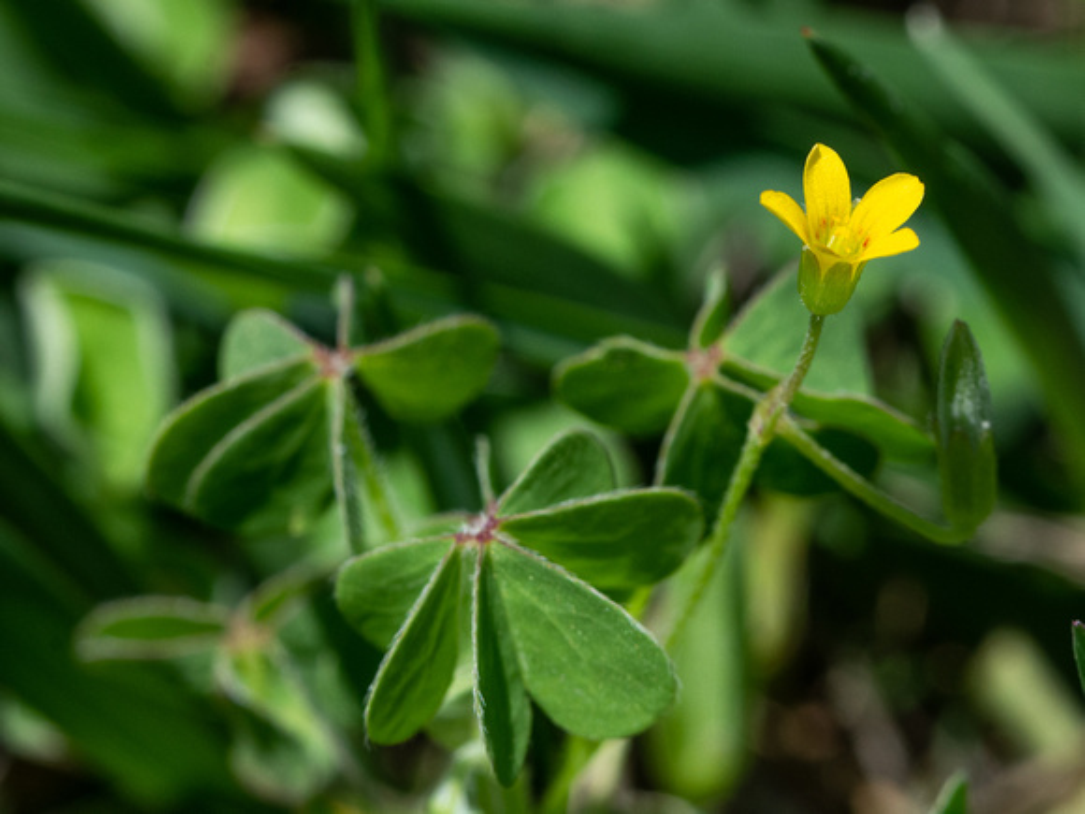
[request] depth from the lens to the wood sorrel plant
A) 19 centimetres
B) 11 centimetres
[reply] B
